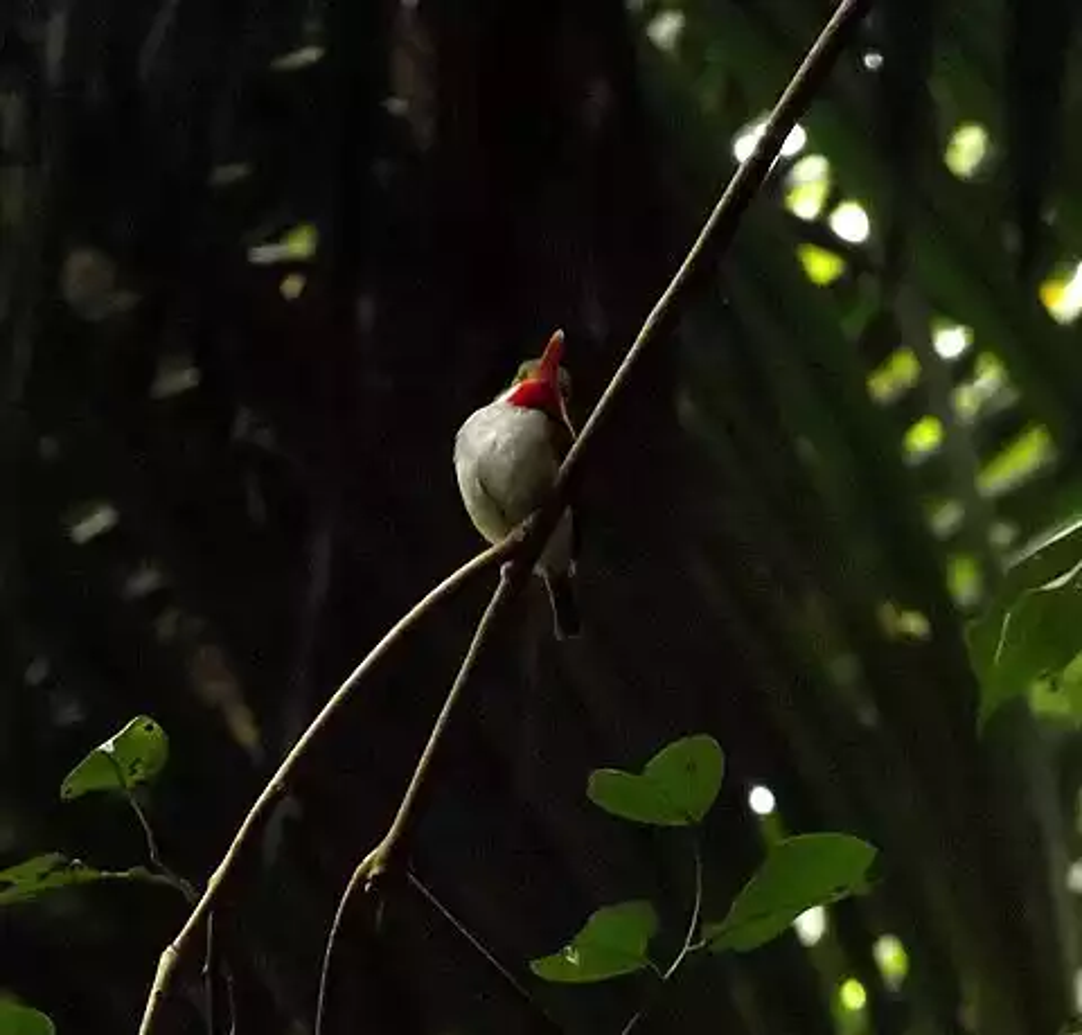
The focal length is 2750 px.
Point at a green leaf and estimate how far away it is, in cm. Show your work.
Position in the image: (792, 887)
Edge pixels: (708, 941), (864, 842)
Apparent span = √((864 − 708)² + (941 − 842)²) = 185 px
Real span ≈ 6.0 cm
Depth = focal length × real span / apparent span = 2750 × 6.0 / 185 = 89.2 cm
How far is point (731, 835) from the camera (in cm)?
133.9
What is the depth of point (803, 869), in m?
0.893
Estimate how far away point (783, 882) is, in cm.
89.4
